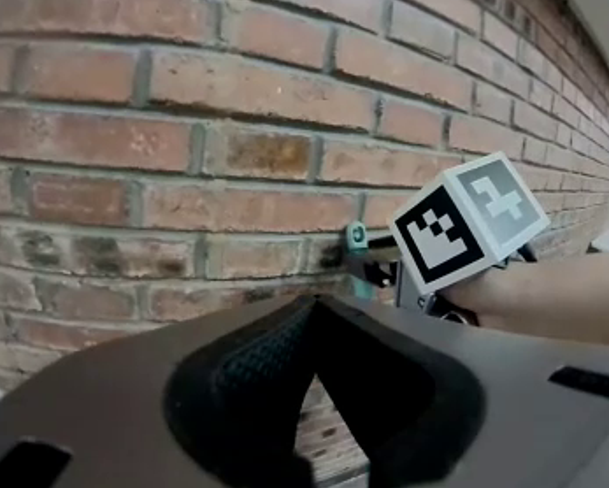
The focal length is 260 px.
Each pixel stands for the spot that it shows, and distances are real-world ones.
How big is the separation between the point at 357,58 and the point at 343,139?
89 mm

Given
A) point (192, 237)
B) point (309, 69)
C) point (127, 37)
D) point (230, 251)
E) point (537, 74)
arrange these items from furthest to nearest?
1. point (537, 74)
2. point (230, 251)
3. point (192, 237)
4. point (309, 69)
5. point (127, 37)

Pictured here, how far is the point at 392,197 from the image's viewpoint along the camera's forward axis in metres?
0.323

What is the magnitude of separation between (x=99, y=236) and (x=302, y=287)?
0.230 meters

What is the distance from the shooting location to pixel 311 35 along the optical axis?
0.202 metres

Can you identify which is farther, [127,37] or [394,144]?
[394,144]

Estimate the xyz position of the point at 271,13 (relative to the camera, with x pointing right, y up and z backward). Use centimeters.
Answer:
(-3.3, 20.6, -18.0)

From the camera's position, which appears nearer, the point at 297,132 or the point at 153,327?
the point at 297,132

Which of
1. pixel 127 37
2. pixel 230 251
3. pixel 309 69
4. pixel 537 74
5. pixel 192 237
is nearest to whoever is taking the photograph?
pixel 127 37

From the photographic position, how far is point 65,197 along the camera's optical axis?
0.652 ft

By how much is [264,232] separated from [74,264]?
201 mm

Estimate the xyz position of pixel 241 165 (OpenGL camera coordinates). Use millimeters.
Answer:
(-61, 73, -242)

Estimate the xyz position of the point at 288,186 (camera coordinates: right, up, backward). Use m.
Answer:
(-0.017, 0.058, -0.269)

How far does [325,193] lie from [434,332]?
0.723ft

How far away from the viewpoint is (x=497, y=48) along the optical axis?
0.279 m

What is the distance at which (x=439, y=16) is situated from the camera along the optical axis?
0.750 feet

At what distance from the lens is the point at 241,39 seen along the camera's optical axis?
185 mm

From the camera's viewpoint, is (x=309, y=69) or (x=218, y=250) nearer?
(x=309, y=69)

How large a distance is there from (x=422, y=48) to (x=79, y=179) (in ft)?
1.303

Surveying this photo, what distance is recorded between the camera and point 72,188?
198 mm

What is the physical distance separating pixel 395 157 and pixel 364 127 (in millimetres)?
60

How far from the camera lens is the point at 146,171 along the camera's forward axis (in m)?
0.214

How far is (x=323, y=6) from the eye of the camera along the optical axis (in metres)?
0.189
